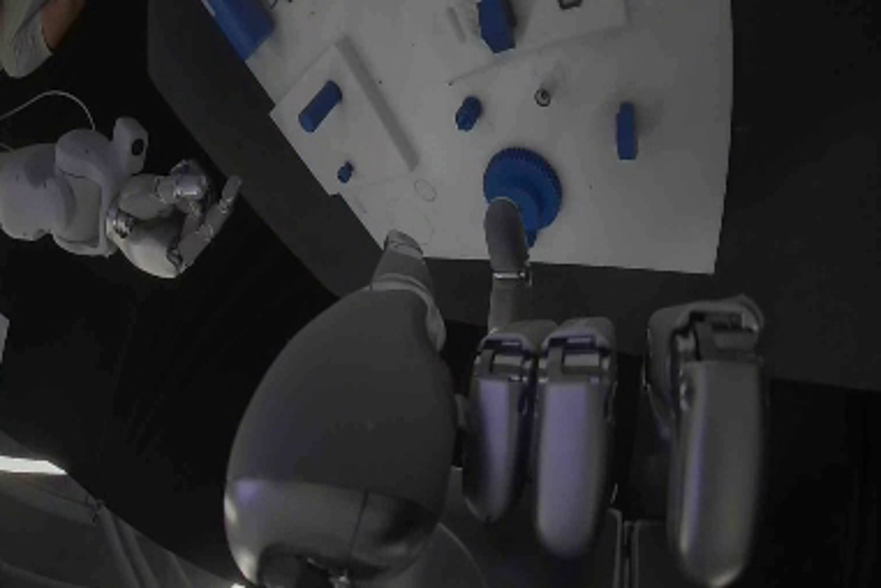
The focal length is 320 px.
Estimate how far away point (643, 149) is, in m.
0.162
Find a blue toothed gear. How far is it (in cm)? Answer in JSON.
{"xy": [521, 174], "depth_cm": 20.8}
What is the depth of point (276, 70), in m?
0.248
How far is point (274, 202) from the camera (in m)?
0.484
